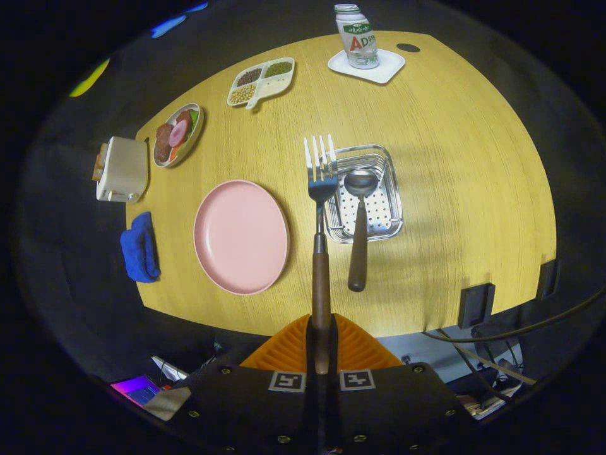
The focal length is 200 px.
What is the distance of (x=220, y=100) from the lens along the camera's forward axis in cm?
40.0

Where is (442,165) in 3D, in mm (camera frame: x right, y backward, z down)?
(198, -231, -106)

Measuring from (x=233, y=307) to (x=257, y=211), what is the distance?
22.2cm

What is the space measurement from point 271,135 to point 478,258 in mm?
415

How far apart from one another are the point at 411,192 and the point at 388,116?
0.153 meters

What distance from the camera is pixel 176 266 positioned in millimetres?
427

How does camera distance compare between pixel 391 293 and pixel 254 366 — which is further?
pixel 391 293

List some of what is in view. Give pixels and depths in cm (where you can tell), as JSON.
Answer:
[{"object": "fork", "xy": [321, 189]}, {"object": "holder", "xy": [365, 193], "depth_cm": 25.2}, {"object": "spoon", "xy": [359, 227]}, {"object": "plate", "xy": [241, 237], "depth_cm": 34.2}]

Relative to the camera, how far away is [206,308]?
0.391 metres

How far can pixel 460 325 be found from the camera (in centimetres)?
19.6

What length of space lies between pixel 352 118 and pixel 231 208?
0.900ft

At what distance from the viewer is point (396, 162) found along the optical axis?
256mm

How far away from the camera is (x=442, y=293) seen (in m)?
0.225

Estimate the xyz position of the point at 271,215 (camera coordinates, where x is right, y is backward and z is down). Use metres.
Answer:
(-0.049, -0.317, -0.022)

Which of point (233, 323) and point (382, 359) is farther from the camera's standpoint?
point (233, 323)

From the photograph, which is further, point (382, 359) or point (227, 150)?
point (227, 150)

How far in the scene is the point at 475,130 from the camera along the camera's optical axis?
7.93 inches

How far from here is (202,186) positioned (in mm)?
395
